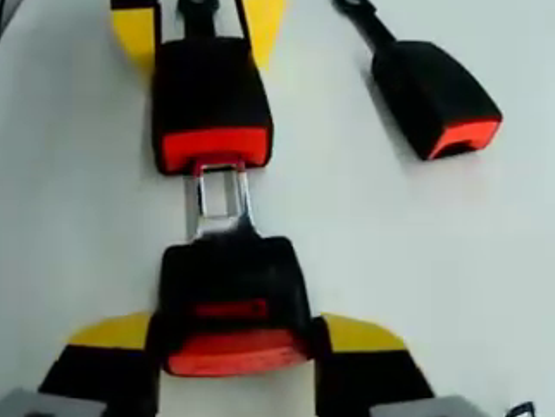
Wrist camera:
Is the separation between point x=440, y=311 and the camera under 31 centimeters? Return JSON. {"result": true}
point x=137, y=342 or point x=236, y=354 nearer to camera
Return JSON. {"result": "point x=137, y=342"}
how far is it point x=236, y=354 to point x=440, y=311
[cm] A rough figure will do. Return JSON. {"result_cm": 9}
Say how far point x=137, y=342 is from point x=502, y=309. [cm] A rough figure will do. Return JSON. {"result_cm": 15}
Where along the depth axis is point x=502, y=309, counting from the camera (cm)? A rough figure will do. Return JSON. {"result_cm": 15}
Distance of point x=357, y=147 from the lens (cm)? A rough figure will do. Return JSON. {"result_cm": 18}
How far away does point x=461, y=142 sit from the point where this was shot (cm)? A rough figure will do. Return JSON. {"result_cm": 17}
